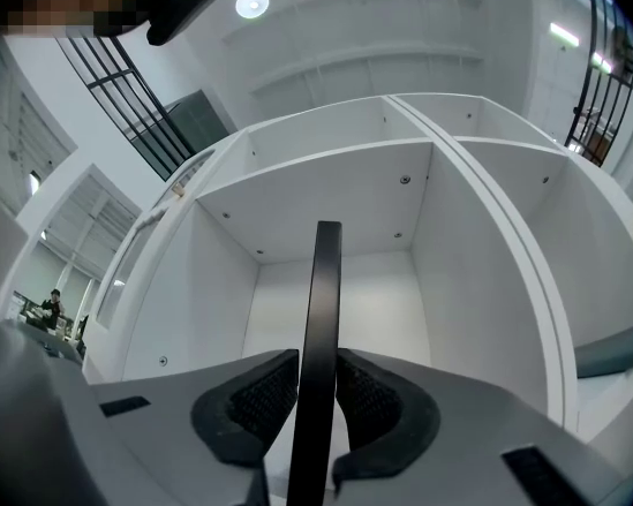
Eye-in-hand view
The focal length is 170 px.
What distance is pixel (465, 174) from the camera at?
A) 58.2 cm
B) 28.1 cm
C) 120.6 cm
D) 13.5 cm
D) 13.5 cm
the camera and pixel (221, 155) more than 50 cm apart?
A) Yes
B) No
B) No
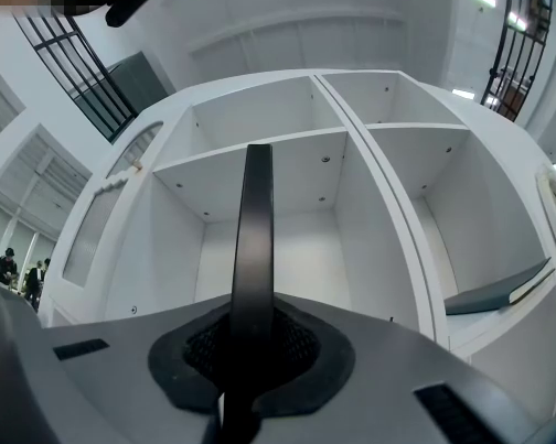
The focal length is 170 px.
What distance is pixel (313, 60) from the camera at?
A) 410.2 cm
B) 268.1 cm
B) 268.1 cm
the camera and pixel (363, 247) more than 16 cm apart?
A) Yes
B) No
A) Yes
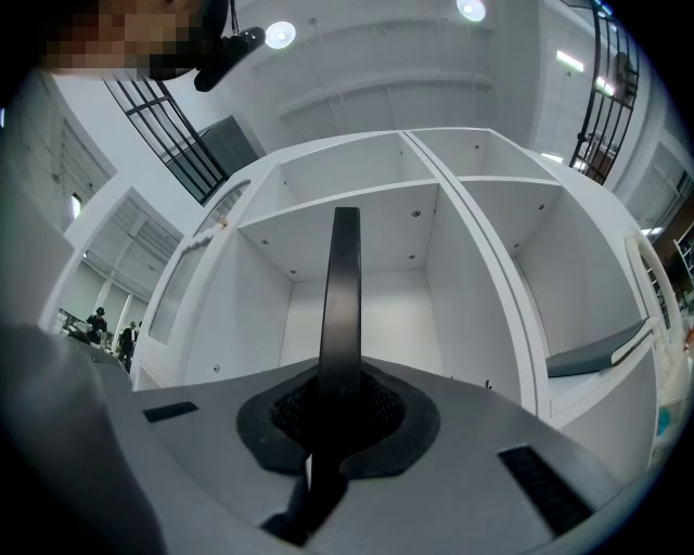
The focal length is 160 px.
What distance is pixel (418, 364) from the camera at?
A) 19.4 cm
B) 30.0 cm
B) 30.0 cm
the camera and pixel (331, 184) more than 23 cm apart?
A) Yes
B) No
A) Yes
